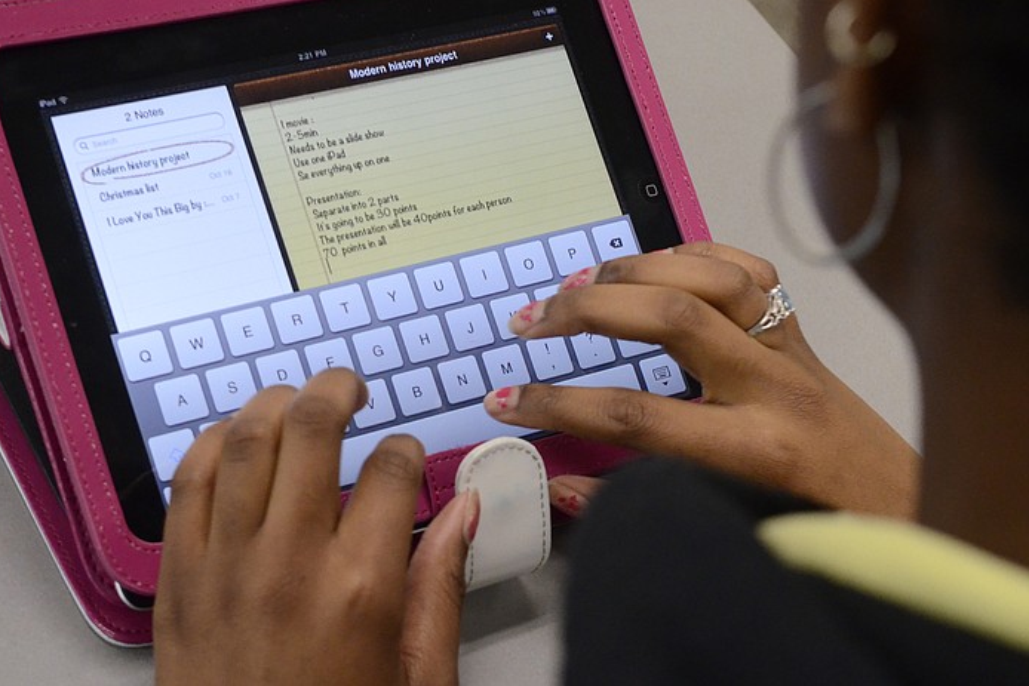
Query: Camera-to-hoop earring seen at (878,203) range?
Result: Approximately 20.7in.
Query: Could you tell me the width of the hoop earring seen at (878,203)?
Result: Approximately 1.8in.
